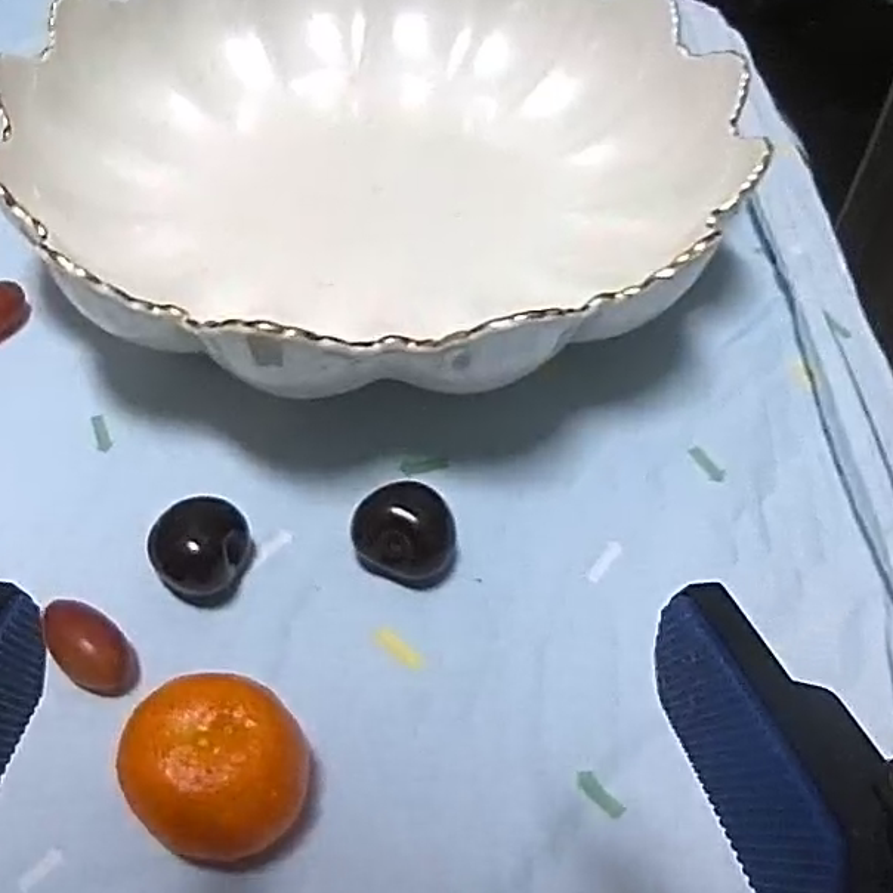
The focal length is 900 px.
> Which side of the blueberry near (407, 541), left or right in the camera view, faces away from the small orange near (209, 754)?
right
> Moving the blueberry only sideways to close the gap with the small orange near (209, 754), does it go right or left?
left
